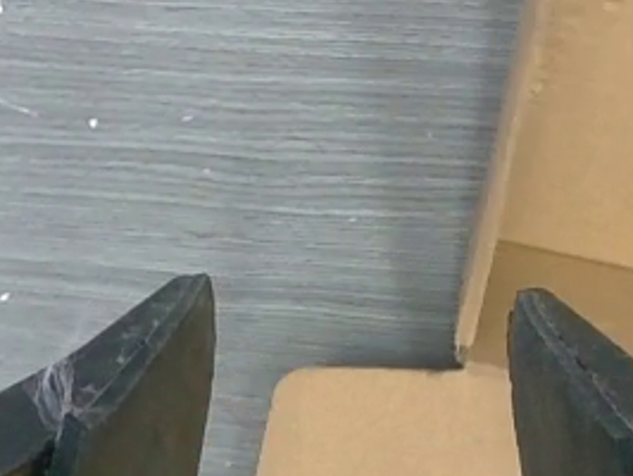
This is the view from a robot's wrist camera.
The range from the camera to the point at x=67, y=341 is 34.7 centimetres.
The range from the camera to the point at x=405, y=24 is 35.3 centimetres.
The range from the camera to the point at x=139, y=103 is 36.0 centimetres.
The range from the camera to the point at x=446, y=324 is 33.2 centimetres.
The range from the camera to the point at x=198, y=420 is 14.4 centimetres.
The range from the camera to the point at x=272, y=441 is 32.9 centimetres.
